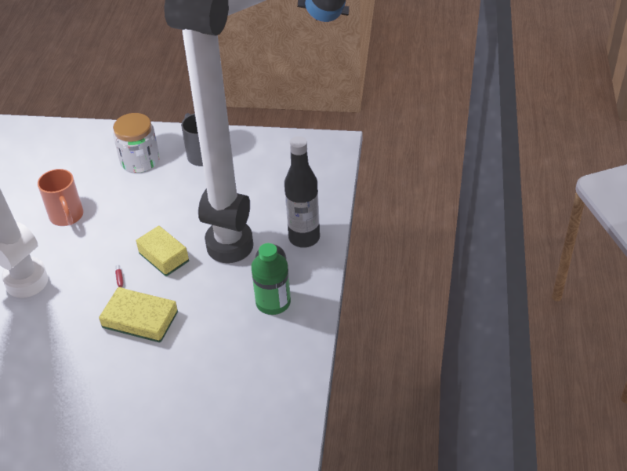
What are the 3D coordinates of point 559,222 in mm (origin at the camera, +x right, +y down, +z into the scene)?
(790, -41, 2932)

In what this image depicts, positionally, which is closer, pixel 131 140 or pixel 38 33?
pixel 131 140

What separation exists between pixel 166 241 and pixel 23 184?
0.386m

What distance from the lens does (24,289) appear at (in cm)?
162.4

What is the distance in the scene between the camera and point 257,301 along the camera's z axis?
5.207 feet

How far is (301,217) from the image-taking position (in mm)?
1649

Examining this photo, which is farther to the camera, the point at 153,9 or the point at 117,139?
the point at 153,9

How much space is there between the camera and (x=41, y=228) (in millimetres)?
1765

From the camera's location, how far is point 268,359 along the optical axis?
1.528 m

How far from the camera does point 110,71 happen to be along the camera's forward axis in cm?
360.3

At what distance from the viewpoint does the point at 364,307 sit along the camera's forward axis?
8.916ft

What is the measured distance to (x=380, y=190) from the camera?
10.066 ft

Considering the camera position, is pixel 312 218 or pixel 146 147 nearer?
pixel 312 218

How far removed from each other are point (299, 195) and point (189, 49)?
1.146 feet

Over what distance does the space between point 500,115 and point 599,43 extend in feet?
8.882

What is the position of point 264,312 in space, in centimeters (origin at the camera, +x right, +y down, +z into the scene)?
(-8.6, 13.5, 159.6)

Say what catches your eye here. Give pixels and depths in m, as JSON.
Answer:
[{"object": "sponge", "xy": [162, 250], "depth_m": 1.660}, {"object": "mug", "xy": [60, 197], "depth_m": 1.711}]

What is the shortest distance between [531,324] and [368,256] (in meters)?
0.541
